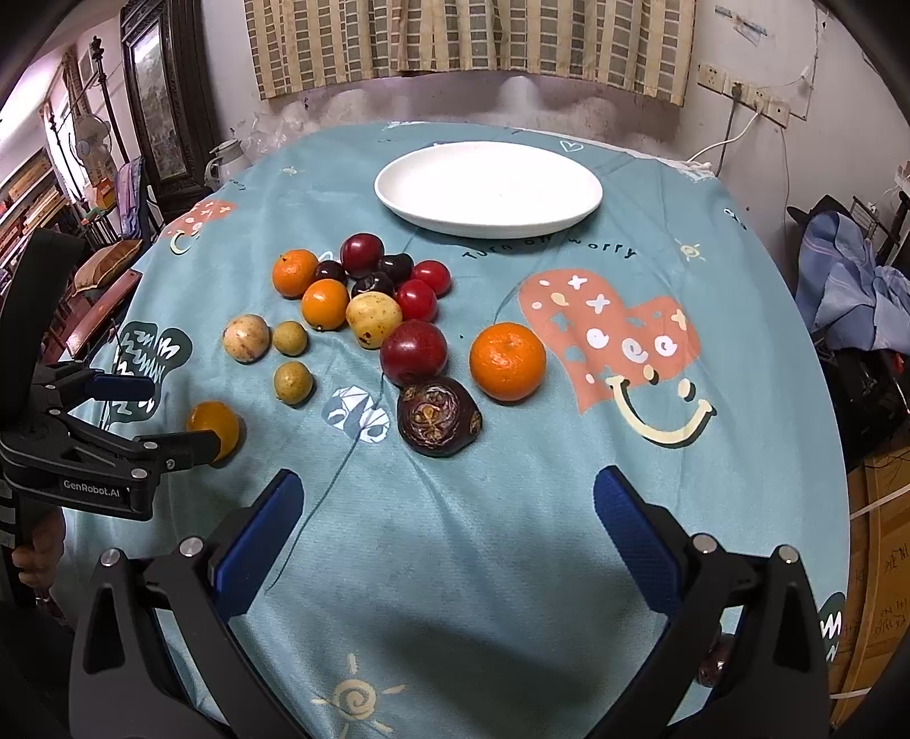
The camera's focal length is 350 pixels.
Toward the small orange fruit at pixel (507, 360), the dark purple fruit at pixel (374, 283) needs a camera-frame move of 3.4 inches right, 2.3 inches down and 2.2 inches back.
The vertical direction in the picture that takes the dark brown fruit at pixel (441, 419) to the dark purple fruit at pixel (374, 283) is up.
